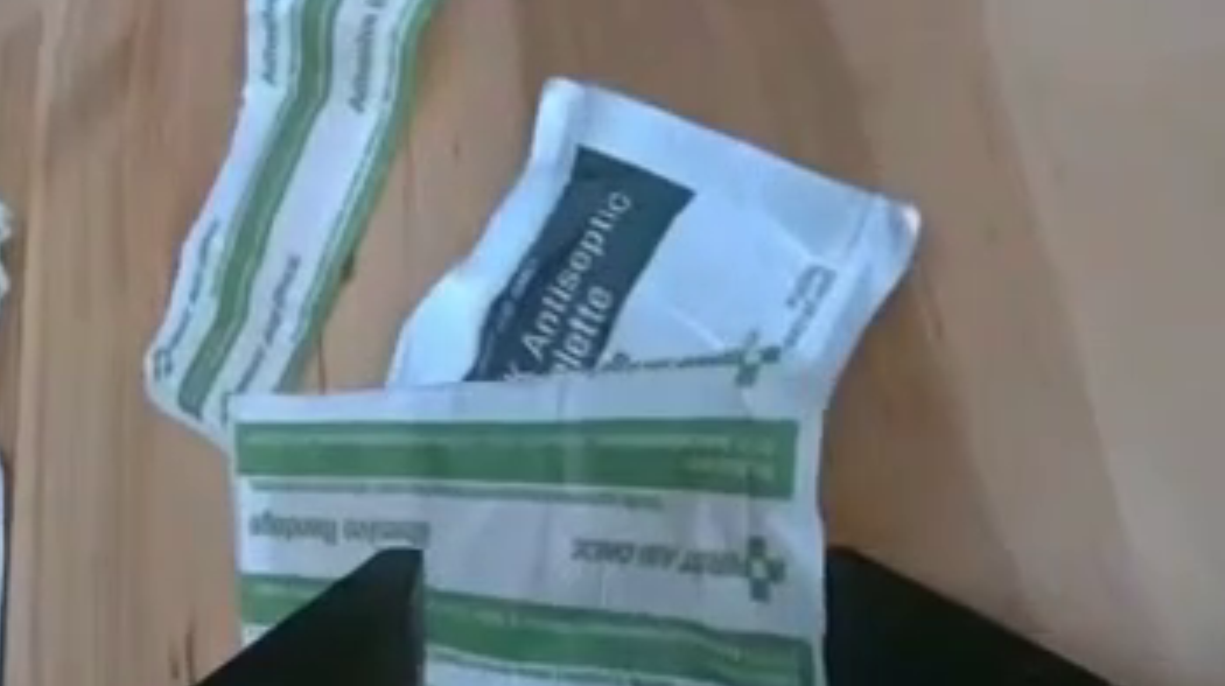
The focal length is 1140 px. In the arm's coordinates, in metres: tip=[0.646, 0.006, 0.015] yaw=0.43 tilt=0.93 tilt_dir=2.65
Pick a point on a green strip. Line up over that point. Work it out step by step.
Green strip: pixel (537, 554)
Spot straight below the gripper: (680, 599)
Gap right in the picture ≈ -0.019 m
Gap up in the picture ≈ 0.007 m
Picture right, in the arm's axes = (cos(yaw), sin(yaw)) = (cos(0.43), sin(0.43)) = (0.909, 0.417)
Picture up, in the arm's axes = (-sin(yaw), cos(yaw)) = (-0.417, 0.909)
Move = gap right × picture right + gap up × picture up = -0.019 × (0.909, 0.417) + 0.007 × (-0.417, 0.909) = (-0.020, -0.002) m
New position = tip + move = (0.646, 0.006) + (-0.020, -0.002) = (0.626, 0.004) m
Distance to move = √((-0.020)² + (-0.002)²) = 0.02010 m
Lined up already (within 0.02 m)? 0.02010 ≥ 0.02, so no
